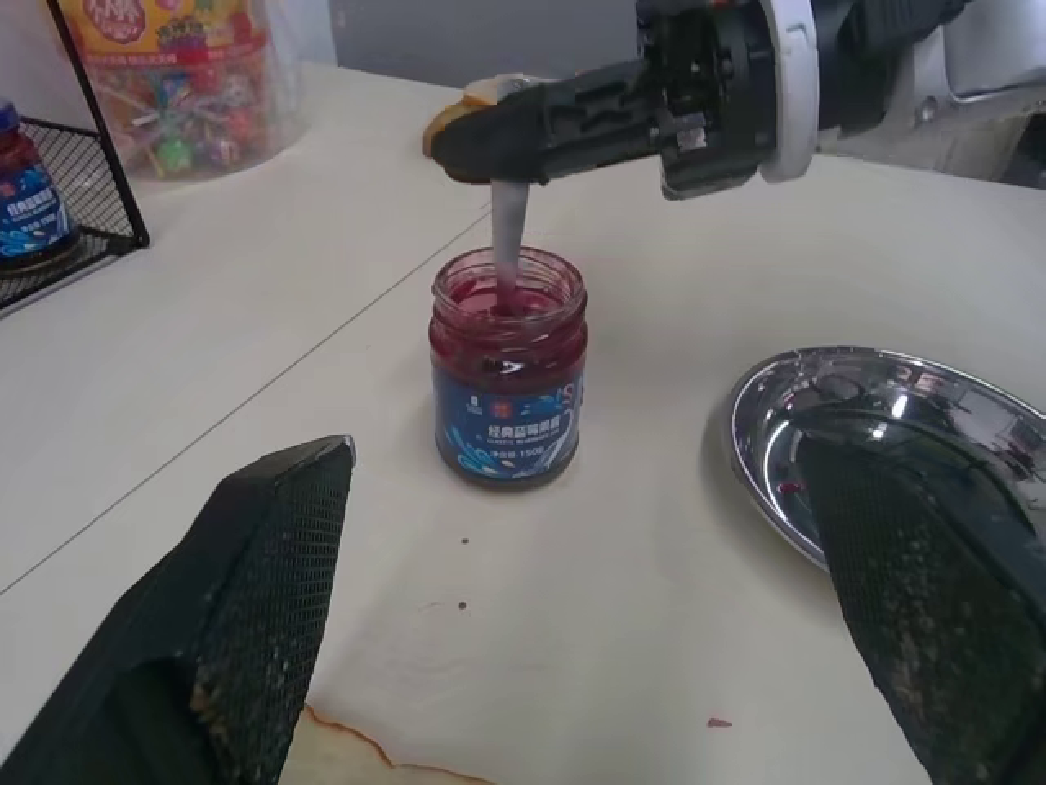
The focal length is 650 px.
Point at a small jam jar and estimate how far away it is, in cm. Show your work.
Pixel: (507, 363)
Edge pixels: (433, 367), (582, 367)
Span in the image = 582 - 433 = 149 px
Real span ≈ 5.2 cm
Depth = focal length · real span / span in the image = 650 · 5.2 / 149 = 22.7 cm
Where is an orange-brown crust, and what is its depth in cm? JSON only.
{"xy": [386, 759], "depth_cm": 17.4}
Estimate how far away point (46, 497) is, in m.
0.249
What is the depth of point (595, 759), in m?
0.183
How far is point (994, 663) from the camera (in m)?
0.061
